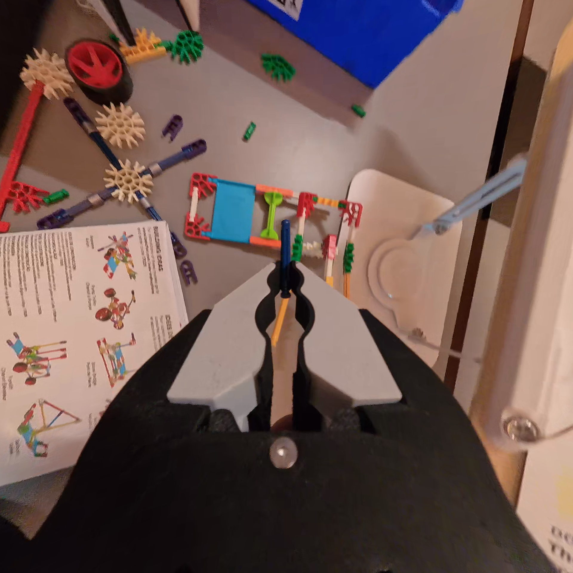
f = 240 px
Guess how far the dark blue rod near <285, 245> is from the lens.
approximately 14.6cm
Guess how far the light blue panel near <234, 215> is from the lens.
approximately 24.2cm
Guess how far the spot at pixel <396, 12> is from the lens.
approximately 20.8cm
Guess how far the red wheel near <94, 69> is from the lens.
approximately 20.6cm
